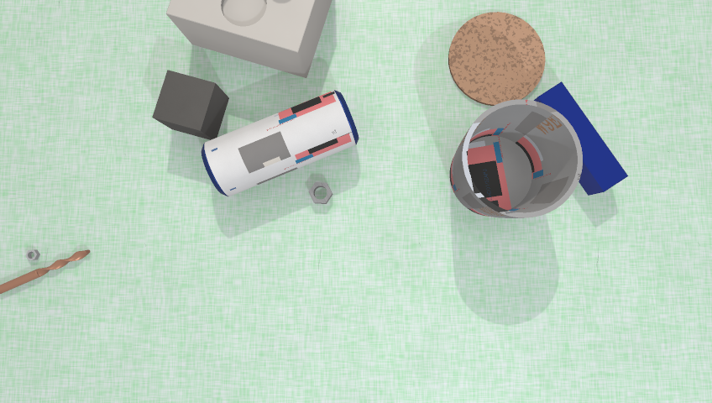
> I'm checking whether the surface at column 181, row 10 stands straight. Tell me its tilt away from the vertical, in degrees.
90
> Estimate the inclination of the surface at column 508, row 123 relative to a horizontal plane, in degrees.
86
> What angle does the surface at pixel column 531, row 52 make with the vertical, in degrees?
90
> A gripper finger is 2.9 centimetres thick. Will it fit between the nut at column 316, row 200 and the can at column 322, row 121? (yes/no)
No.
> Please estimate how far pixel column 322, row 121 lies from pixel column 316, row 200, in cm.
7.8
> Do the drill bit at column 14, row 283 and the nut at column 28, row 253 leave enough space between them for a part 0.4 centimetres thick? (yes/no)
Yes.
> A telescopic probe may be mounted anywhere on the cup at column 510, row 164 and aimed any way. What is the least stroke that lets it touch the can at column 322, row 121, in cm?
8.7
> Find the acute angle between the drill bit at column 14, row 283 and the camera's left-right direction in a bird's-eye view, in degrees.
24
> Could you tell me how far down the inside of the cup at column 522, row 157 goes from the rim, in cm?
8.5
